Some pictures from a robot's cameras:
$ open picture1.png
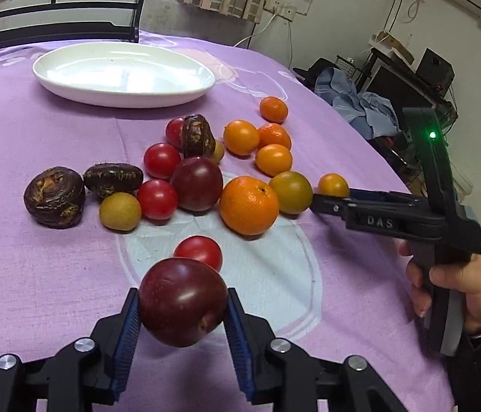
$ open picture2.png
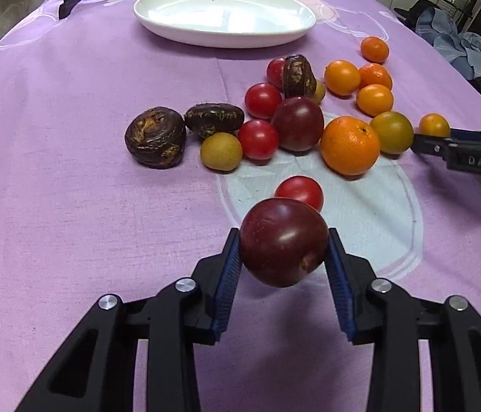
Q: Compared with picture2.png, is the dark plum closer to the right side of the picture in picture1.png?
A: no
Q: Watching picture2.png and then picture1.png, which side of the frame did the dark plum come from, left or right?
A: right
